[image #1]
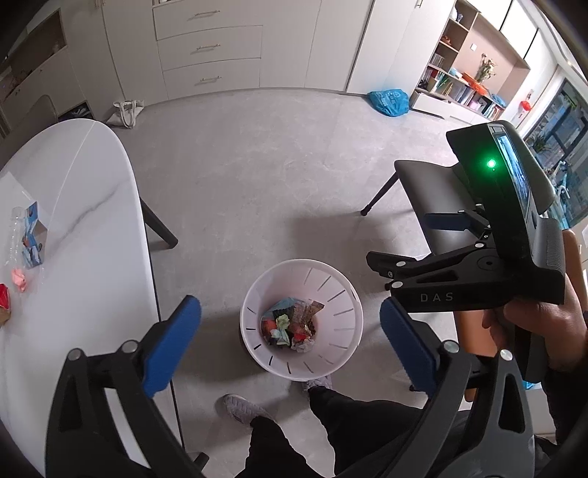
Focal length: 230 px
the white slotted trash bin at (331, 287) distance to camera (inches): 20
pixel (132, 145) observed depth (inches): 49
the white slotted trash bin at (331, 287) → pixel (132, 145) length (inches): 65
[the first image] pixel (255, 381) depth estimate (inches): 31
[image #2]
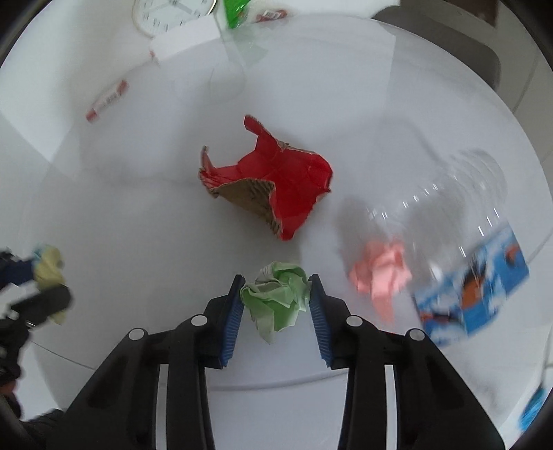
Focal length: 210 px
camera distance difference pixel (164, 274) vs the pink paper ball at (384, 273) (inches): 1
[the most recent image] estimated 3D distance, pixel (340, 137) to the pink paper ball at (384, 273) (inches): 5
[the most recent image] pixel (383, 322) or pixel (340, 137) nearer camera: pixel (383, 322)
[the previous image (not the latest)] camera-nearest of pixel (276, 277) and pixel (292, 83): pixel (276, 277)
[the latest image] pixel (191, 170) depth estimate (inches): 8
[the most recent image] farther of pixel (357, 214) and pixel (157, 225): pixel (157, 225)
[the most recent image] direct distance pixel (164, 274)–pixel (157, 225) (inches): 2
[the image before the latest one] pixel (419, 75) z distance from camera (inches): 59
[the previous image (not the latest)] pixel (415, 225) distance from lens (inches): 48
